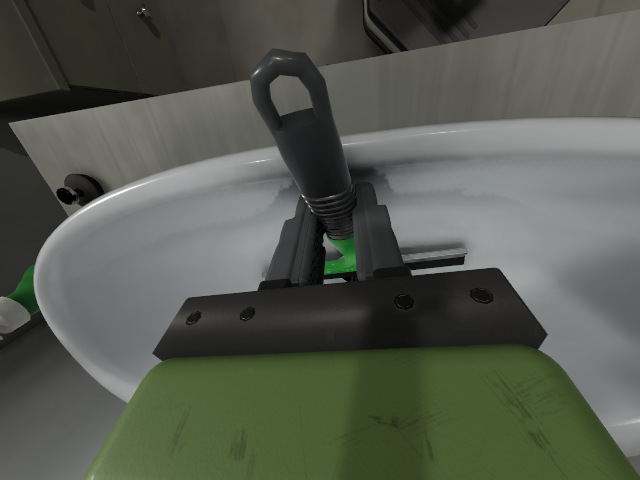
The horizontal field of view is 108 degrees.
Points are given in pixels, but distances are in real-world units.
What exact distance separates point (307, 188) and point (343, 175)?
0.01 metres

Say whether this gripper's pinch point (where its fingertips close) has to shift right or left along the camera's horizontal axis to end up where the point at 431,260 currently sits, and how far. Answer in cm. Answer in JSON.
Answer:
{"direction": "right", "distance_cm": 10.6}

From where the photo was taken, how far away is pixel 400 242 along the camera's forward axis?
0.25 meters

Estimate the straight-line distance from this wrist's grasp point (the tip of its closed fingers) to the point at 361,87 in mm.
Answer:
128

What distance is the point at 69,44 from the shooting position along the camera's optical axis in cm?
48.0

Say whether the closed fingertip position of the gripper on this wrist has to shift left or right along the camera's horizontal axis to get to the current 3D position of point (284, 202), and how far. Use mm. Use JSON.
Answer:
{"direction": "left", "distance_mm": 42}

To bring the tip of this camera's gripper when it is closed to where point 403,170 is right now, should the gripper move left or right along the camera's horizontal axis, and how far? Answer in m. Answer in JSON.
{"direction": "right", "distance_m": 0.035}

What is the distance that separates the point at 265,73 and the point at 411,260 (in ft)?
0.73

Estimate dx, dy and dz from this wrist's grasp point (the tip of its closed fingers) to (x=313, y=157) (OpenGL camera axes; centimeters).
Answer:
(-1.4, 0.6, 7.3)

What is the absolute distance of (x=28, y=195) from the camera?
0.68 m

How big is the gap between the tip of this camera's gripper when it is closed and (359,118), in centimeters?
11.6

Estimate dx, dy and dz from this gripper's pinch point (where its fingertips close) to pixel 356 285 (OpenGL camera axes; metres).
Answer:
(-0.002, -0.034, 0.085)

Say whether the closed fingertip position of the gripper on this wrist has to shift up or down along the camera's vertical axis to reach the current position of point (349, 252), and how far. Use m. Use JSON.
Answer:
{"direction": "down", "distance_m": 0.032}

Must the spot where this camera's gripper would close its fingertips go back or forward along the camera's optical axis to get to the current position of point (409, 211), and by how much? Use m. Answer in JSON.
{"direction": "forward", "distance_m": 0.070}

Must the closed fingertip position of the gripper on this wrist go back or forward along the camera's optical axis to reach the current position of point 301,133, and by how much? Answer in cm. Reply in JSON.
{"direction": "back", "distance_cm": 8.1}

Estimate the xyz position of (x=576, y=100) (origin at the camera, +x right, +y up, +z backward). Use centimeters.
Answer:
(21.3, 11.6, -19.4)

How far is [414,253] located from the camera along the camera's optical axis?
25.8 centimetres

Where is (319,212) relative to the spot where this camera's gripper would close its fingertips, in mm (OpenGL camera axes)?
(-12, -8, 34)

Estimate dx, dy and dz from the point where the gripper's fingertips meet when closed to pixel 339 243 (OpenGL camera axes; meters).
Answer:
(0.002, -0.024, -0.013)
